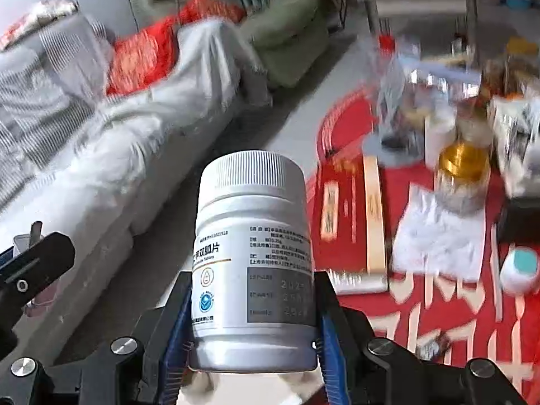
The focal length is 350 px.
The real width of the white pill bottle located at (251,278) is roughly 3 cm.
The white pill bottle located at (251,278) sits 9 cm from the camera.
